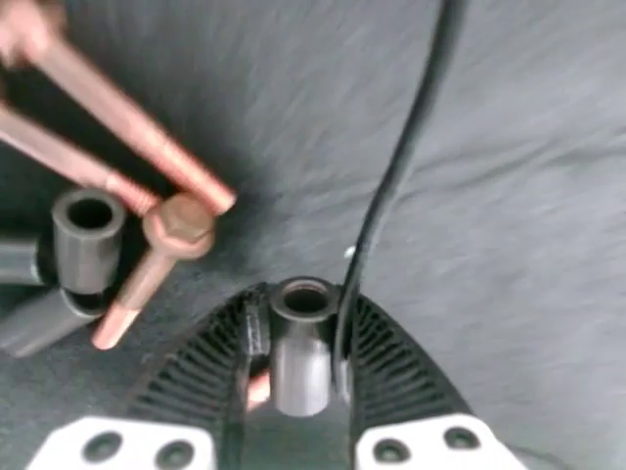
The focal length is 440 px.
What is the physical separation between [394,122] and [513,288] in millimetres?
82

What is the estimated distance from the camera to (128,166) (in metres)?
0.142

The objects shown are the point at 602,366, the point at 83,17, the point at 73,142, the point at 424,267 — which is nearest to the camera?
the point at 83,17

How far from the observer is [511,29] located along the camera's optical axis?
120mm

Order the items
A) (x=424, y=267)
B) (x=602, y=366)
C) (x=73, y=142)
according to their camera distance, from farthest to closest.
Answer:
1. (x=602, y=366)
2. (x=424, y=267)
3. (x=73, y=142)

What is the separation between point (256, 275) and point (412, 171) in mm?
68

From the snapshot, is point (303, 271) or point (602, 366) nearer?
point (303, 271)

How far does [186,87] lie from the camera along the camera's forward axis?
0.419 feet

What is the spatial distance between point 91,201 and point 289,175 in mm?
60

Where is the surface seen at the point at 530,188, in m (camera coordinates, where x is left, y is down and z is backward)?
(-0.069, -0.016, -0.147)

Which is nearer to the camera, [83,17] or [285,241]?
[83,17]

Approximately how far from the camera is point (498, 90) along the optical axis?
0.424 ft

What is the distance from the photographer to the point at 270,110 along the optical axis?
5.17 inches

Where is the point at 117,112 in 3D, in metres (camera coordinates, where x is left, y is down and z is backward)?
(0.056, -0.034, -0.121)

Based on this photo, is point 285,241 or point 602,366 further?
point 602,366

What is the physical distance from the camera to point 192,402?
0.086 metres

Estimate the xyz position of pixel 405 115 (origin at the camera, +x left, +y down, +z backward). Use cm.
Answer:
(-2.5, -3.6, -13.3)

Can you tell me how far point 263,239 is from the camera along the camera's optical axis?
0.513ft

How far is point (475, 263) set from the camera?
0.534 ft

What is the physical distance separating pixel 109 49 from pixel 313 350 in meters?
0.099

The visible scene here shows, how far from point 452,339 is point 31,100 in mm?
170

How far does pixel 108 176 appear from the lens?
0.132m

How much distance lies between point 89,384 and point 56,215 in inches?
4.09
